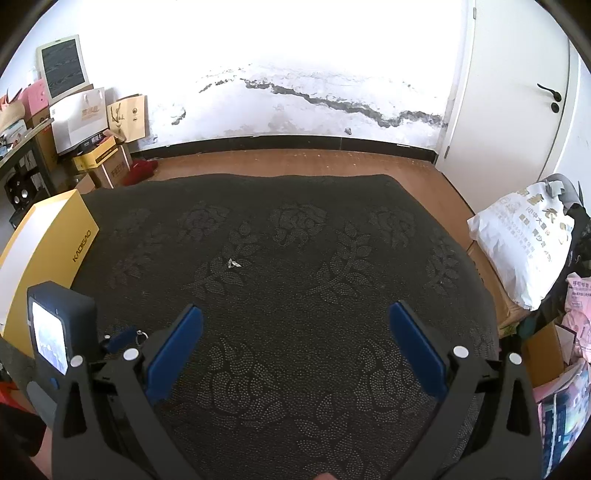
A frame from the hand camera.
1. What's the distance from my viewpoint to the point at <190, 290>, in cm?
27.0
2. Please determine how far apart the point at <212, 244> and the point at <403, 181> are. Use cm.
135.9
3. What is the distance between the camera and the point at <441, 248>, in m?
0.329
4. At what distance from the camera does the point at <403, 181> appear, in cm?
132.7
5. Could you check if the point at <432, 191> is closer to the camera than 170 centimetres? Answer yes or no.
Yes
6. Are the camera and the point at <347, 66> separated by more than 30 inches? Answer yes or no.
Yes
